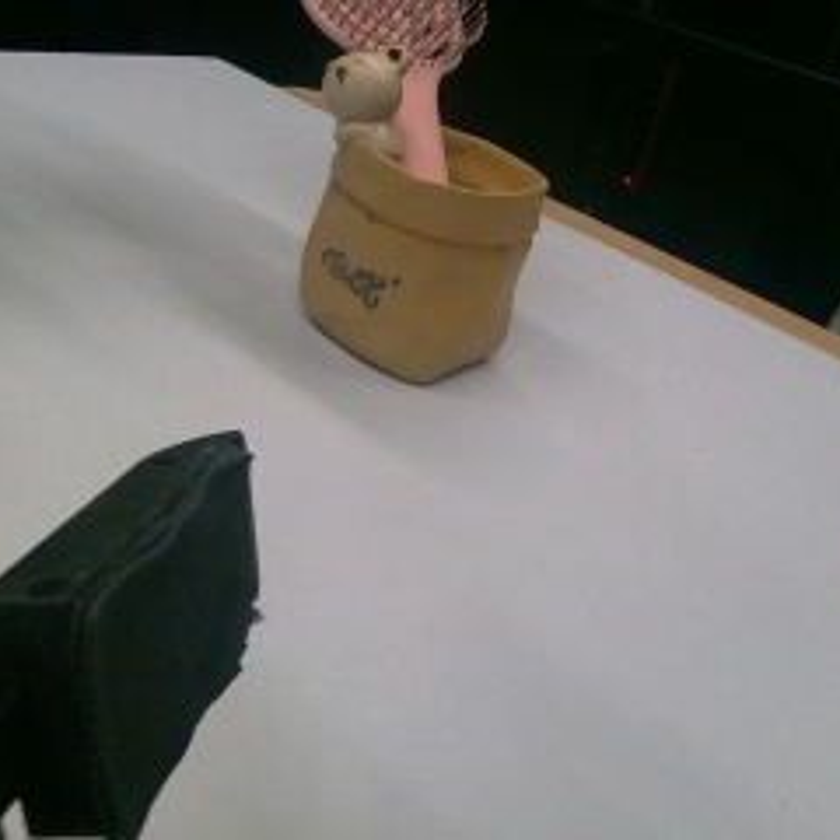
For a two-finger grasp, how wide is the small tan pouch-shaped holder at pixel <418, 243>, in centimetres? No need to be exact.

Approximately 8 centimetres.

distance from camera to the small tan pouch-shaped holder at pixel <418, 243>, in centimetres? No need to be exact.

It's 26 centimetres away.

